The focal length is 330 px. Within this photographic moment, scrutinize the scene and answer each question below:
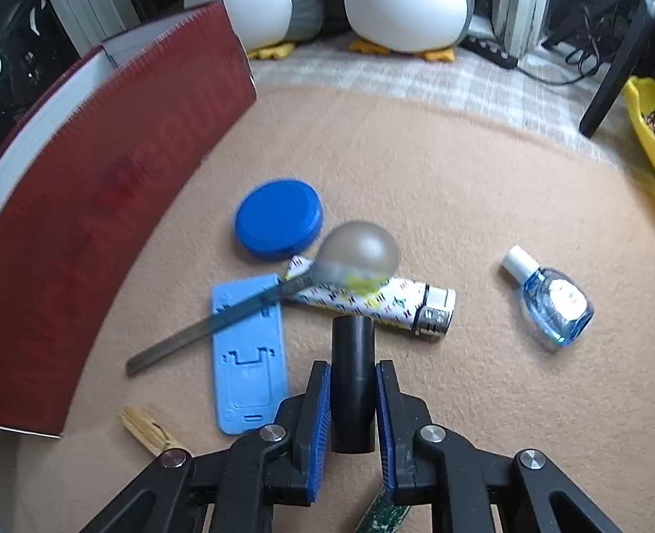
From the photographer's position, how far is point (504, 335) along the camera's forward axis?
138 millimetres

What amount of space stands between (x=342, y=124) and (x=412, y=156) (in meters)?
0.059

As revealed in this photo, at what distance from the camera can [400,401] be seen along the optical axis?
9.0 centimetres

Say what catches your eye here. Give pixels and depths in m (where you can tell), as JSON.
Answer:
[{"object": "small clear blue bottle", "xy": [554, 305]}, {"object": "round blue lid", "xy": [279, 224], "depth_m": 0.172}, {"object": "patterned lighter", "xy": [383, 305], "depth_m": 0.145}, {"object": "tan table", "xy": [509, 448]}, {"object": "metal spoon", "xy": [266, 297], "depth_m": 0.155}, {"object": "black cylinder", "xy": [353, 374], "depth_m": 0.112}]

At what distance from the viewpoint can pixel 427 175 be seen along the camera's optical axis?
188 millimetres

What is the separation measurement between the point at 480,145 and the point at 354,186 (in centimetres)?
9.5

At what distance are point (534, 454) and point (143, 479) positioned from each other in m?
0.095

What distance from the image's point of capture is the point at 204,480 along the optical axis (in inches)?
2.43

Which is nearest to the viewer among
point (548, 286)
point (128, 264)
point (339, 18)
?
point (548, 286)

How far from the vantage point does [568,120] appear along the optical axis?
20.3 centimetres

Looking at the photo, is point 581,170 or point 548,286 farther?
point 581,170

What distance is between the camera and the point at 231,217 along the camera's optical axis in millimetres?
196

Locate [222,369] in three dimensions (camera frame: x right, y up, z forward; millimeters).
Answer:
(-52, -49, 147)

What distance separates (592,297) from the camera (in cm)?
13.6

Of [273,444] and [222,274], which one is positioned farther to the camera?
[222,274]

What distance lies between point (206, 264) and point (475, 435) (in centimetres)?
16.8

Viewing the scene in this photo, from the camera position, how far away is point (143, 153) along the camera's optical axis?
0.173 metres

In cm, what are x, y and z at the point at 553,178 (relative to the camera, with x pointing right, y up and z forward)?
(15.0, 6.2, 17.5)
